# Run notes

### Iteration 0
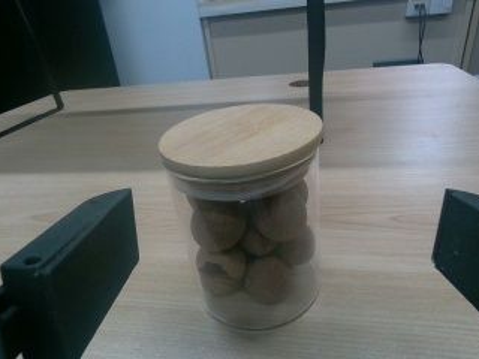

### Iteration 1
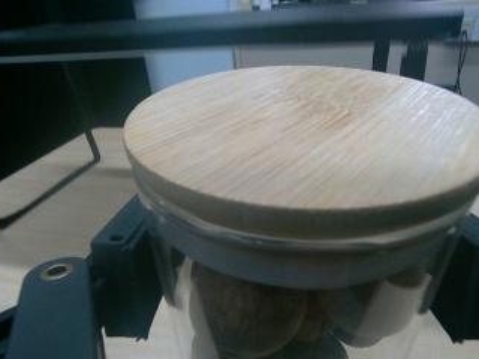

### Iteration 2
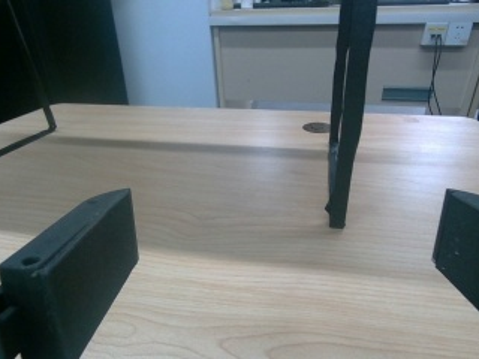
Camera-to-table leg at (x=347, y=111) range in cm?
21.5
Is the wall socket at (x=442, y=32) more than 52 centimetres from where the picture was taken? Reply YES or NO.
YES.
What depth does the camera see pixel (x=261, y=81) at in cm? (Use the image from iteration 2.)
160.8
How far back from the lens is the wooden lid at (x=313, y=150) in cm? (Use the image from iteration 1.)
5.9
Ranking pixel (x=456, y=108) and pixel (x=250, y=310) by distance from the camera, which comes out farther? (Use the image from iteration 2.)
pixel (x=456, y=108)
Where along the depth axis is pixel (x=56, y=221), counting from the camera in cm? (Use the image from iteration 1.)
42.3
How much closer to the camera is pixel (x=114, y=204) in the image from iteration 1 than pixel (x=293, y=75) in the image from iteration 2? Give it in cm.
110.8
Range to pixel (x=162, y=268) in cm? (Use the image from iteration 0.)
19.0
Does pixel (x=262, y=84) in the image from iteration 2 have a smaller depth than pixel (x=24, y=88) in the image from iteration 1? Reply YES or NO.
NO.
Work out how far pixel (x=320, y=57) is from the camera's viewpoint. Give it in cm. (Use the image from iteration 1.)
149.0
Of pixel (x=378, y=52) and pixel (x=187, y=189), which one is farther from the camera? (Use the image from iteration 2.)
pixel (x=378, y=52)
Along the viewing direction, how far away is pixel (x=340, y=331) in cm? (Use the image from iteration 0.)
14.0
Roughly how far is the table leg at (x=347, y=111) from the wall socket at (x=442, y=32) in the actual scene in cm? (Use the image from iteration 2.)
142.8
